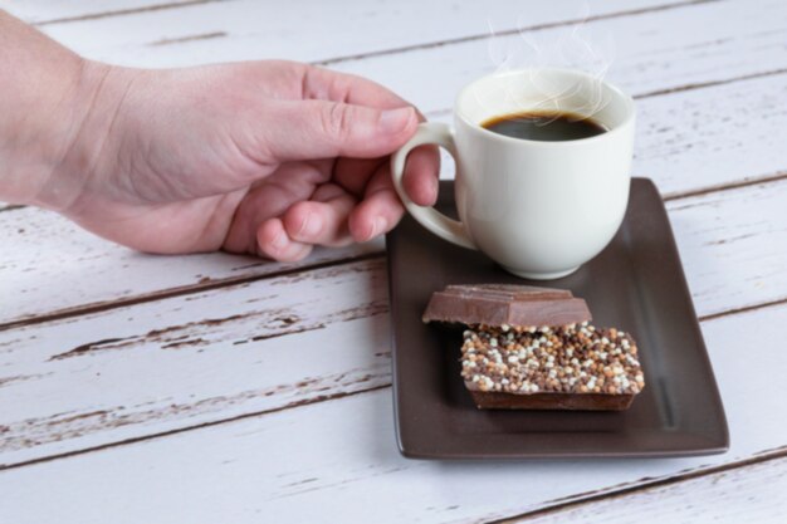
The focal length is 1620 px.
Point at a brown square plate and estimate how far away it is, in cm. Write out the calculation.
Location: (611, 299)
Opposite edges: (392, 347), (707, 354)
Apparent size = √((707 - 392)² + (354 - 347)²) = 315 px
Actual size ≈ 12.2 cm
Distance = focal length × actual size / apparent size = 1620 × 12.2 / 315 = 62.7 cm
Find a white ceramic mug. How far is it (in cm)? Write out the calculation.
Location: (532, 175)
Opposite edges: (416, 218), (632, 132)
Apparent size = √((632 - 416)² + (218 - 132)²) = 232 px
Actual size ≈ 9.5 cm
Distance = focal length × actual size / apparent size = 1620 × 9.5 / 232 = 66.3 cm
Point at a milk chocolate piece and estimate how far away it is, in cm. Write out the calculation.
Location: (506, 305)
Opposite edges: (429, 303), (588, 311)
Apparent size = √((588 - 429)² + (311 - 303)²) = 159 px
Actual size ≈ 6.2 cm
Distance = focal length × actual size / apparent size = 1620 × 6.2 / 159 = 63.2 cm
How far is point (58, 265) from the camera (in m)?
0.726
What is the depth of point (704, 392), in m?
0.610
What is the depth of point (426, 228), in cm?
71.1
